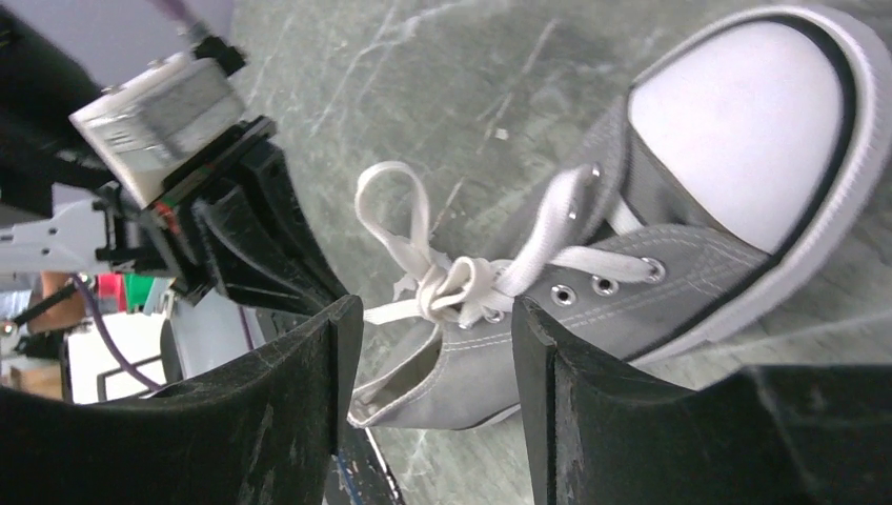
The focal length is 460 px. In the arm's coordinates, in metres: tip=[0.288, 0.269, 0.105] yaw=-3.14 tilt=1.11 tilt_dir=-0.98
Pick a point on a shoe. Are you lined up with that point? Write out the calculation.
Shoe: pixel (695, 209)
Spot straight below the gripper: (597, 286)
Gap right in the image ≈ 0.058 m
Gap up in the image ≈ 0.032 m
Image right, in the arm's axes = (cos(yaw), sin(yaw)) = (cos(-3.14), sin(-3.14)) = (-1.000, -0.002)
Image up, in the arm's axes = (-sin(yaw), cos(yaw)) = (0.002, -1.000)
Move = gap right × image right + gap up × image up = 0.058 × (-1.000, -0.002) + 0.032 × (0.002, -1.000) = (-0.058, -0.032) m
New position = tip + move = (0.288, 0.269) + (-0.058, -0.032) = (0.230, 0.237) m
Length of the move = √((-0.058)² + (-0.032)²) = 0.066 m
Lined up (within 0.02 m)? 0.066 ≥ 0.02, so no
